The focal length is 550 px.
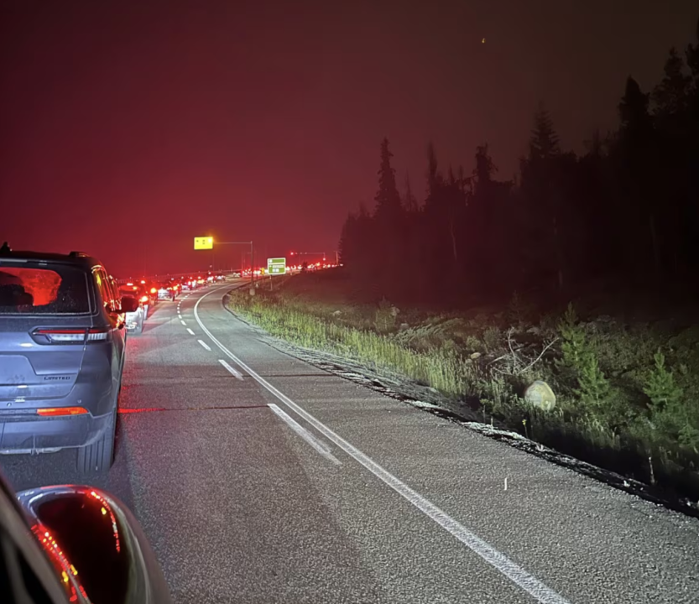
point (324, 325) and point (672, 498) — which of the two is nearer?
point (672, 498)

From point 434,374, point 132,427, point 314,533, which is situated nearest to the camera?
point 314,533

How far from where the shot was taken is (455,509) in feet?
15.9

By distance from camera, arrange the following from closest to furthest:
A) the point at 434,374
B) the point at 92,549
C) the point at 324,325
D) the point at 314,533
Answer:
the point at 92,549 → the point at 314,533 → the point at 434,374 → the point at 324,325

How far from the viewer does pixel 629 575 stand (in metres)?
3.71

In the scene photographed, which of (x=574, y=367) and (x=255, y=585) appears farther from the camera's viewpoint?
(x=574, y=367)

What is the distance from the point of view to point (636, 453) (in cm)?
918

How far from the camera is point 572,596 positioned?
11.3ft

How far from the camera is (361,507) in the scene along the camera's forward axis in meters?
4.89

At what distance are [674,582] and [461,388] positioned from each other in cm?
921

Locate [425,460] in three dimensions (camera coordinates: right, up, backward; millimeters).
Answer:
(886, -1836, -6379)

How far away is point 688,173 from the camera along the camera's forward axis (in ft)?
139

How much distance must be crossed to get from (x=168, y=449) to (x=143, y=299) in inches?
944

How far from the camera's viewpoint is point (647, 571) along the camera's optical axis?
375cm

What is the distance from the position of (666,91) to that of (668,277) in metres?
15.3

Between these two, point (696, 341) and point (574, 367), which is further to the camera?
point (696, 341)

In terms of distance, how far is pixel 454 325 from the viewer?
2972 centimetres

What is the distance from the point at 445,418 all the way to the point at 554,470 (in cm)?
281

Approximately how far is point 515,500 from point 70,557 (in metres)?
4.18

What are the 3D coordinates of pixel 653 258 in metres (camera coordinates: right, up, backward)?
(26.62, 3.79, -48.16)

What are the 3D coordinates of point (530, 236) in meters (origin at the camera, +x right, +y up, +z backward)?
(18.64, 6.77, -56.50)

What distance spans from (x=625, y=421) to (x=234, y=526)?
11012 millimetres

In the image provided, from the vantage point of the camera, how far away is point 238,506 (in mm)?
4906
